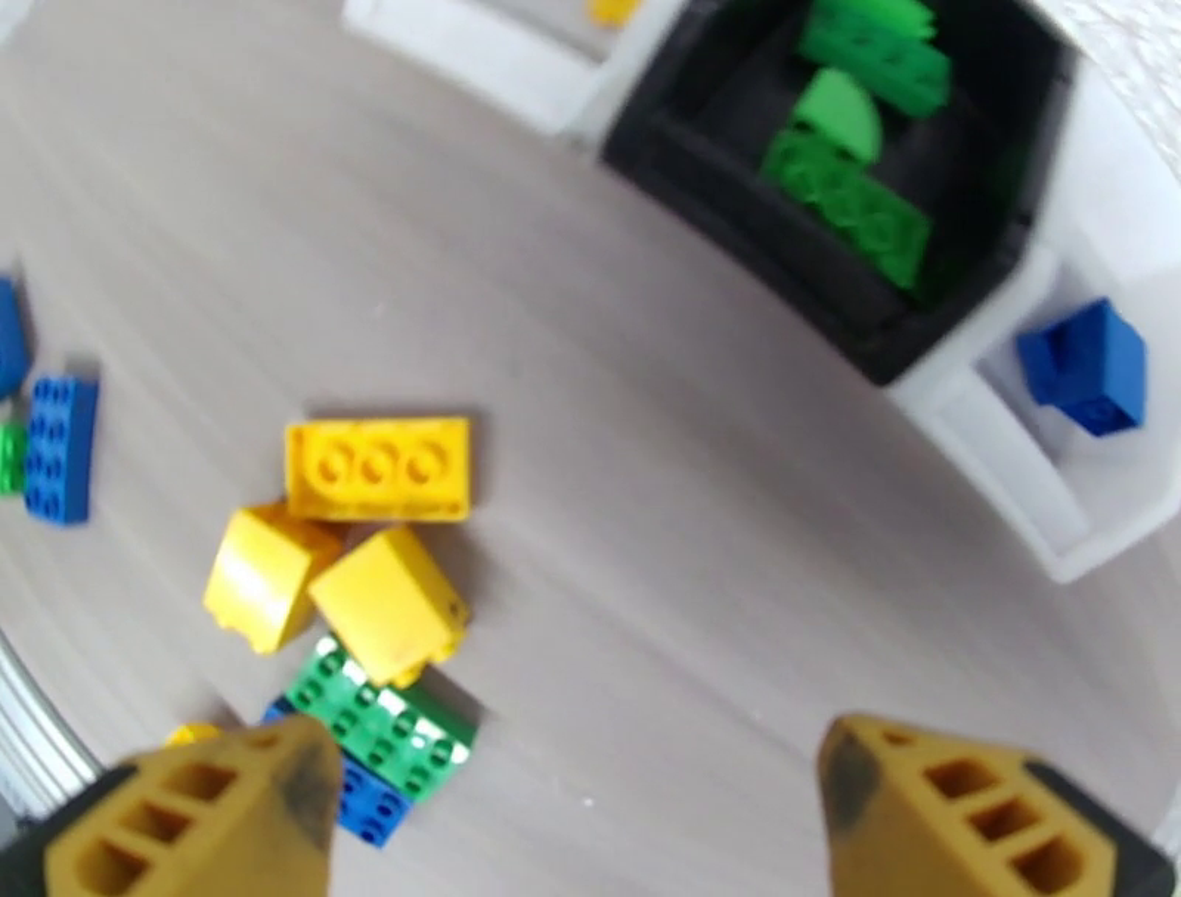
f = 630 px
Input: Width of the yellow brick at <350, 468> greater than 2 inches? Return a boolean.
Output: false
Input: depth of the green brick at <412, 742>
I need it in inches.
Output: 7.4
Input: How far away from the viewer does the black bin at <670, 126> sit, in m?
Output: 0.163
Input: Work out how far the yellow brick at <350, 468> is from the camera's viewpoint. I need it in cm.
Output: 19.7
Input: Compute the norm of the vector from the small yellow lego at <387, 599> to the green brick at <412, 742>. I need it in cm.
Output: 5.6
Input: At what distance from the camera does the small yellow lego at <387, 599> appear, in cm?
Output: 17.6
